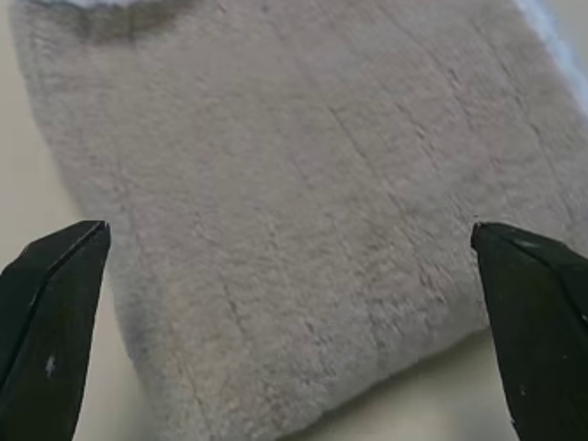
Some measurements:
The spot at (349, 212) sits 172 mm from the camera.
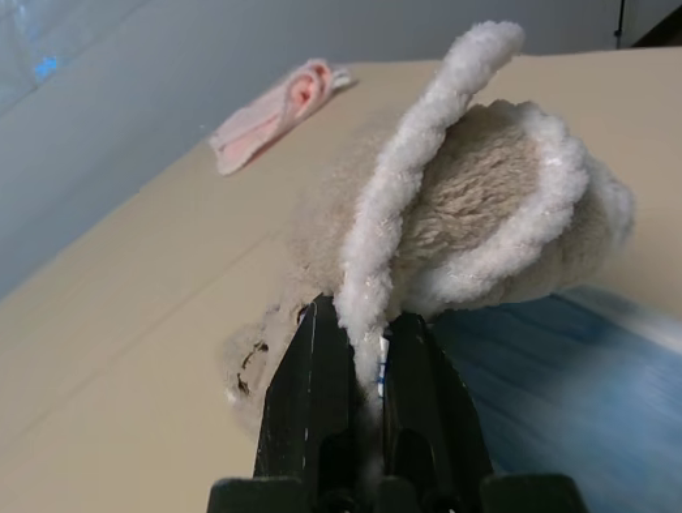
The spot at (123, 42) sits 960 mm from the camera.
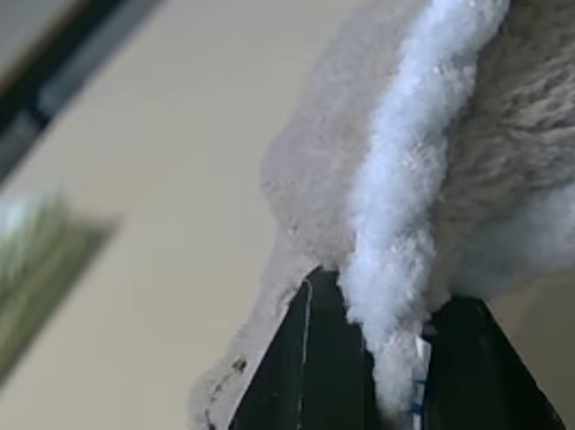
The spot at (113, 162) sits 593 mm from the camera.
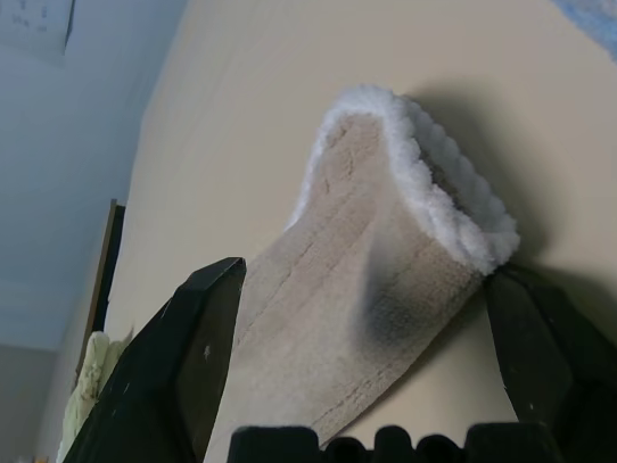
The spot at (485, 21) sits 148 mm from the camera.
